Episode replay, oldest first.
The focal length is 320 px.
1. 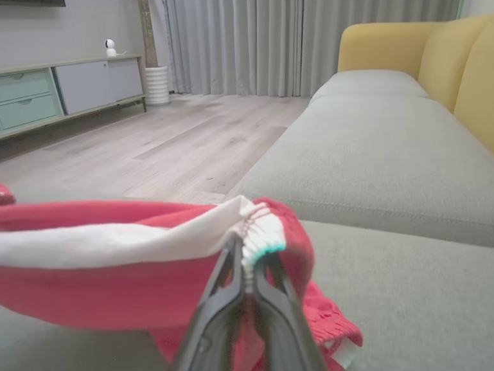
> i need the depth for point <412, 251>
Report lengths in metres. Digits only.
0.36
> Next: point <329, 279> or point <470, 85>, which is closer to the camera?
point <329, 279>
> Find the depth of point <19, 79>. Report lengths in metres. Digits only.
2.01
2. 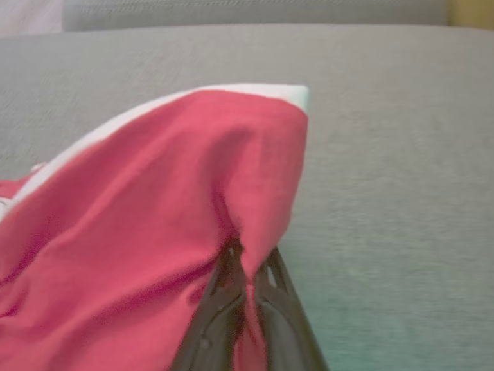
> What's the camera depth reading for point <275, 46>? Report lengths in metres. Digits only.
0.28
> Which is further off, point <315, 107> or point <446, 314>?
point <315, 107>
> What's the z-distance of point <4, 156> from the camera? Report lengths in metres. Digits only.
0.20
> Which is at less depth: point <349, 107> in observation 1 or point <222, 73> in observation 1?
point <349, 107> in observation 1
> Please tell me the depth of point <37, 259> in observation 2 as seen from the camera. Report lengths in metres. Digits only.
0.11
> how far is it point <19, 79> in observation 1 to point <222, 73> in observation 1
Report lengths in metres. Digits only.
2.43
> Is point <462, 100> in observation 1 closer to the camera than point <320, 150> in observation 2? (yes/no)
no
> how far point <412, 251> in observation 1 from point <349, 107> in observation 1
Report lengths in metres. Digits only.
0.91
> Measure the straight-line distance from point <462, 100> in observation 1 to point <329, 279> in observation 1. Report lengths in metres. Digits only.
1.32
